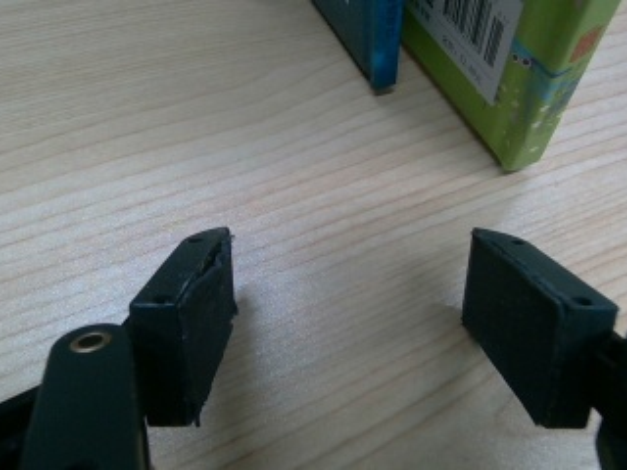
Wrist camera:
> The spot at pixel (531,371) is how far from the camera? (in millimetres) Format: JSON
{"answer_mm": 70}
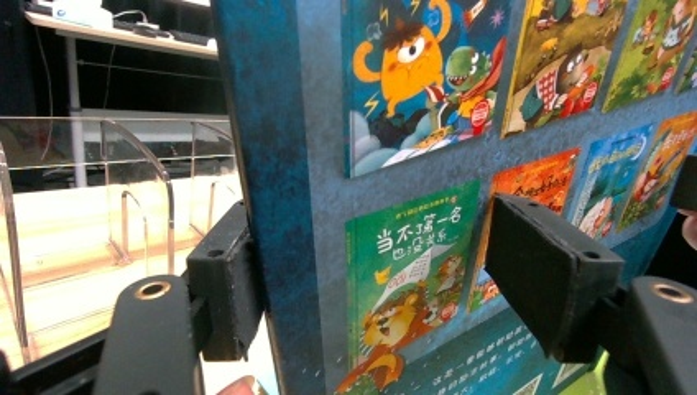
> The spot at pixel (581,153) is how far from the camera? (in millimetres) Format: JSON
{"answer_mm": 120}
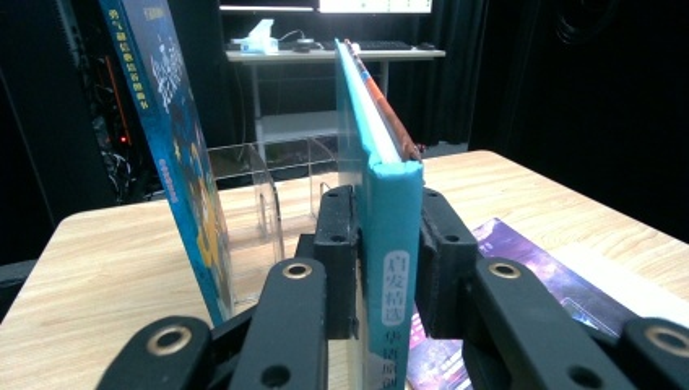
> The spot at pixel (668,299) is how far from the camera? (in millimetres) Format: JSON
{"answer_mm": 337}
